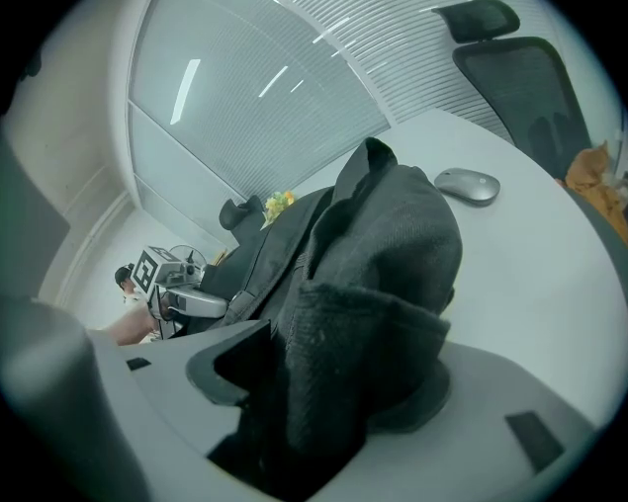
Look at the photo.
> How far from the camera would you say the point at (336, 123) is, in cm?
around 55.4 cm
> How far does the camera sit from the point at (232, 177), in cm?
around 93.6 cm
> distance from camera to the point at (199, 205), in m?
around 1.293 m
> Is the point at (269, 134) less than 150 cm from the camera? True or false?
true
